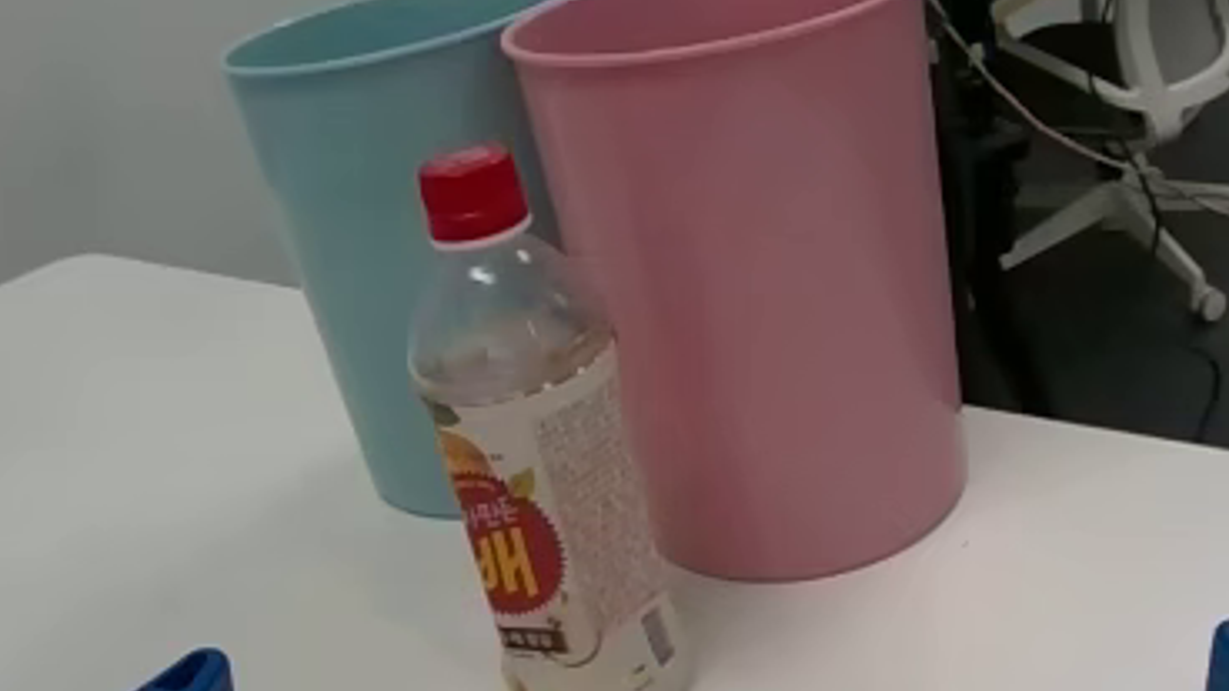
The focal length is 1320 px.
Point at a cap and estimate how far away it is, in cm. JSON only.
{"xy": [475, 195], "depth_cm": 40.1}
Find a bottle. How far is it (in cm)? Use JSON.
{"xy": [519, 378], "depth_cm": 40.7}
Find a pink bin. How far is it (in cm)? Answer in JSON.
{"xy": [759, 195], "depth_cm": 45.4}
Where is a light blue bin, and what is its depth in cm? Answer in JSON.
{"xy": [345, 118], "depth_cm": 52.8}
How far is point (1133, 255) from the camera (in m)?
2.666
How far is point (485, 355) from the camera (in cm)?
40.6
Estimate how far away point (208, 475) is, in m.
0.695
